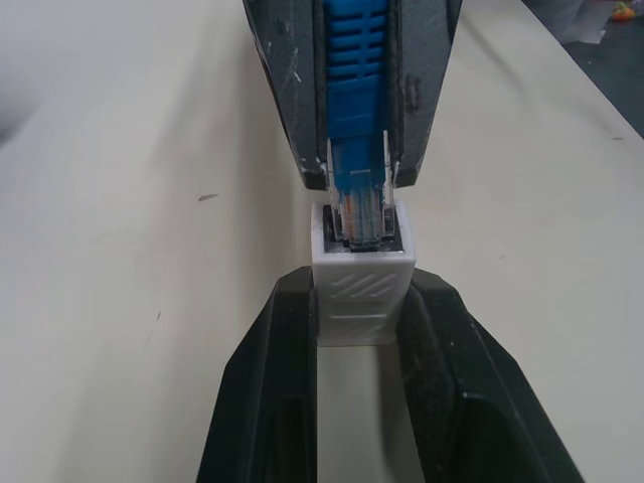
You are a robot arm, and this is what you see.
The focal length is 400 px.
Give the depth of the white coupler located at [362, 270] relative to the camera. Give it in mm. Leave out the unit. 75
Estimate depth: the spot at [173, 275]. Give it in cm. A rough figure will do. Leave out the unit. 12
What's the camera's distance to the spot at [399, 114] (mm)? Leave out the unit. 69
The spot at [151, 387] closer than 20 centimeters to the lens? yes
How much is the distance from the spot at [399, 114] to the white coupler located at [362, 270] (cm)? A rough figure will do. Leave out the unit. 3
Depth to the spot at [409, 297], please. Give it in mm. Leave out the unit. 81
